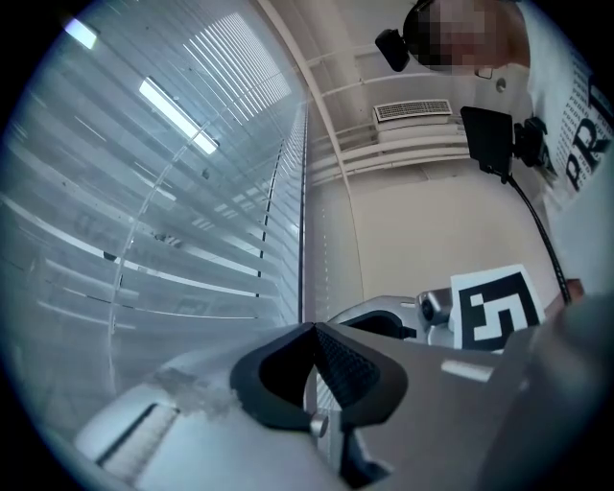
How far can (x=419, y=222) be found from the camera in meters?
1.461

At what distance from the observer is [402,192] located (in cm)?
168.4

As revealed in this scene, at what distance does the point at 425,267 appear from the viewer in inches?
50.69

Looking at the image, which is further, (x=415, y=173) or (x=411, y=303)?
(x=415, y=173)

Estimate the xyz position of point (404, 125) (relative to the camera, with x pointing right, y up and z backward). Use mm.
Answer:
(1111, 1431, -1213)

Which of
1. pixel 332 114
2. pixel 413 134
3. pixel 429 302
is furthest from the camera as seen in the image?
pixel 332 114

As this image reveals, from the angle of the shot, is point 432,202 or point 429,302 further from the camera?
point 432,202

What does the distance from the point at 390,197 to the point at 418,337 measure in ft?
6.674

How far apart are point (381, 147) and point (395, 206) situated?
29.34 inches

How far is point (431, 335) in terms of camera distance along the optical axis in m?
0.088

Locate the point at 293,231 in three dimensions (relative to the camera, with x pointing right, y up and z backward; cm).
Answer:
(-2.3, 2.1, -20.0)

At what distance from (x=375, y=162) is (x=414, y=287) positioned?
1.513 m

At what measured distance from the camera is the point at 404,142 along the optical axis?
128.3 cm

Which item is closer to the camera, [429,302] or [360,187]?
[429,302]

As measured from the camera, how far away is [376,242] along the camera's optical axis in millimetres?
1577

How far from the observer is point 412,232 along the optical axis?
1461 millimetres

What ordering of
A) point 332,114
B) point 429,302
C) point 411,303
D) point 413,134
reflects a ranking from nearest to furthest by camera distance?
point 429,302
point 411,303
point 413,134
point 332,114

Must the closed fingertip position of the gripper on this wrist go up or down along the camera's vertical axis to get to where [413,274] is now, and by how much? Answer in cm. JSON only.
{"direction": "down", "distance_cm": 23.8}

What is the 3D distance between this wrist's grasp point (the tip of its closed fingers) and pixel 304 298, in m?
0.055

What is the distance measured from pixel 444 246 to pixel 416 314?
180.2 centimetres

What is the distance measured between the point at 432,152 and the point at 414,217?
2.926 feet

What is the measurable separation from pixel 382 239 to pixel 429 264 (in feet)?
1.928

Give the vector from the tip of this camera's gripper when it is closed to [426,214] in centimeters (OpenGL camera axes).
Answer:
(141.3, 45.1, -135.0)

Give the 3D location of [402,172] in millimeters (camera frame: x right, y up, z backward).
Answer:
(1397, 1128, -1819)

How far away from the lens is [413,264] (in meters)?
1.346

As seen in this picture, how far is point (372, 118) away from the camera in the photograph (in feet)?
5.027
